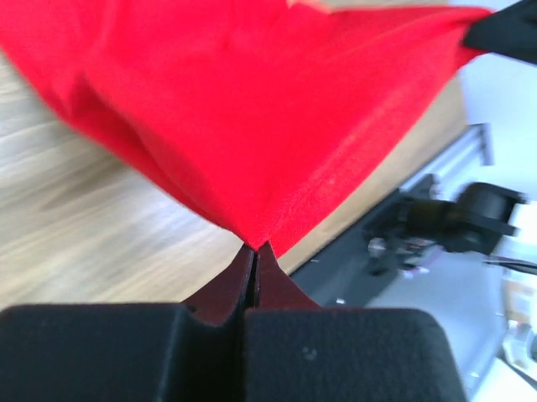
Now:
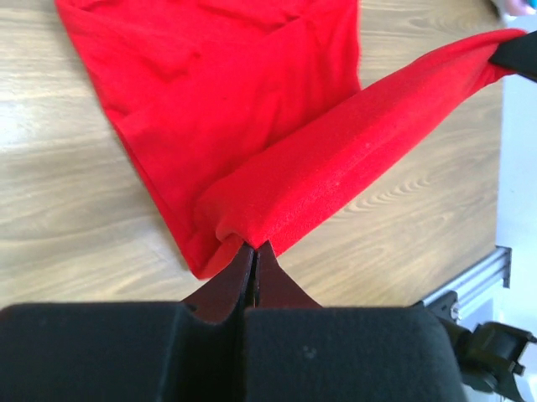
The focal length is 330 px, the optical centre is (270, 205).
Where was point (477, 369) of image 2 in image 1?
[459, 231]
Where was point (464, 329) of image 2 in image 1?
[444, 201]
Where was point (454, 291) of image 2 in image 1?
[432, 174]
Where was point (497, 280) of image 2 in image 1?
[478, 161]
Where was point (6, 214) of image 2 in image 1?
out of view
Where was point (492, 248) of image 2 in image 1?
[465, 126]
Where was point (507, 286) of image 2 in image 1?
[489, 163]
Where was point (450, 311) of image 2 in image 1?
[429, 193]
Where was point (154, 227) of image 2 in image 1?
[66, 134]
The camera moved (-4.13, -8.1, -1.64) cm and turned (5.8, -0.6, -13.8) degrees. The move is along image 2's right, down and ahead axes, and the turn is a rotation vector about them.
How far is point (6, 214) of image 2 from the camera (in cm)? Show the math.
In image 1: out of view, so can't triangulate
Depth ≈ 21.1 cm
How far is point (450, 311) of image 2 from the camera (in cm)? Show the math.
In image 1: (429, 193)
Lens distortion: small
Corrected for the turn = (429, 193) rotated by (-5.8, 0.6, 13.8) degrees = (429, 265)
Disparity in y = 265 - 311 = -46 px
Pixels from centre = 265 - 205 = 60 px
Depth = (focal length × move down - pixels from centre × move ahead) / disparity = (330 × (-8.1) - 60 × (-1.64)) / (-46) = (-2673 - (-98.4)) / (-46) = -2574.6 / (-46) = 56.0 cm
